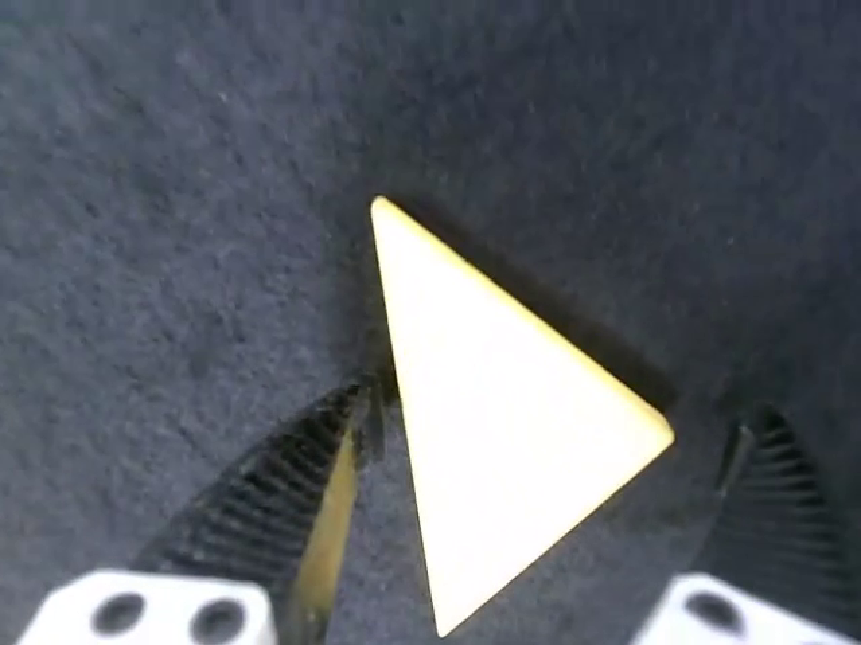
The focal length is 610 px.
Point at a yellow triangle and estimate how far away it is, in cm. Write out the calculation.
Pixel: (505, 417)
Edges: (403, 416), (663, 375)
Span in pixels = √((663 - 403)² + (416 - 375)²) = 263 px
Real span ≈ 5.0 cm
Depth = focal length · real span / span in pixels = 610 · 5.0 / 263 = 11.6 cm
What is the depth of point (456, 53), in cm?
9.6
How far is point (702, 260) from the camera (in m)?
0.11
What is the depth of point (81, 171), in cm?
10.7
